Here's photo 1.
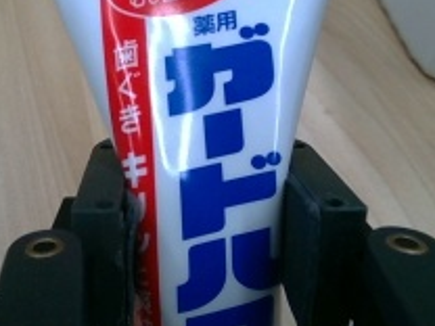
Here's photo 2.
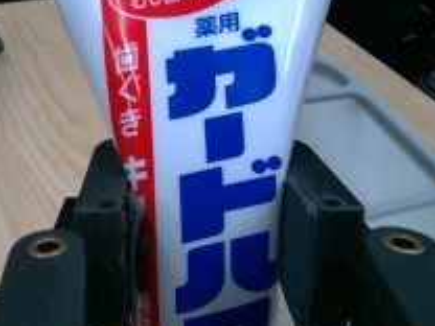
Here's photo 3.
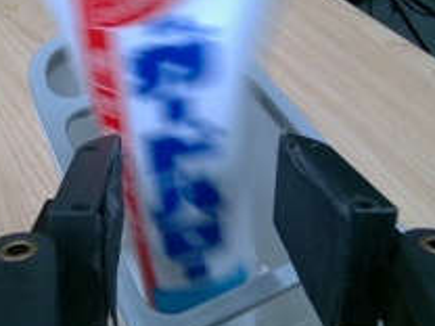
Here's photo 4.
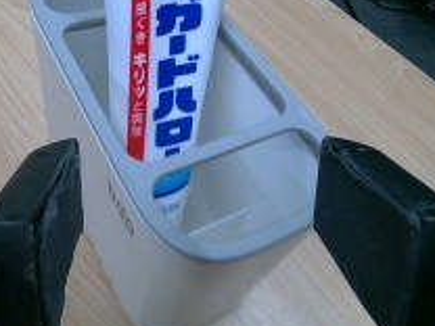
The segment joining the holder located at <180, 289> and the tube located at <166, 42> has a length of 8.6 cm.
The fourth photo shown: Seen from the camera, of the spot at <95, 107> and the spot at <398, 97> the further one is the spot at <398, 97>.
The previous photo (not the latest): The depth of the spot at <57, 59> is 15.8 cm.
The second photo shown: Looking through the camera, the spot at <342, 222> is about 7.7 cm away.
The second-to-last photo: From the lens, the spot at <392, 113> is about 32.6 cm away.
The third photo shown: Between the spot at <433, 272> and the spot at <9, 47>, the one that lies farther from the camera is the spot at <9, 47>.
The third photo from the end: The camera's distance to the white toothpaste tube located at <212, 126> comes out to 8.0 cm.
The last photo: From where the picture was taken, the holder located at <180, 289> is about 15.9 cm away.
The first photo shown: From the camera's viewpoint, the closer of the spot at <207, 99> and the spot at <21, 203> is the spot at <207, 99>.
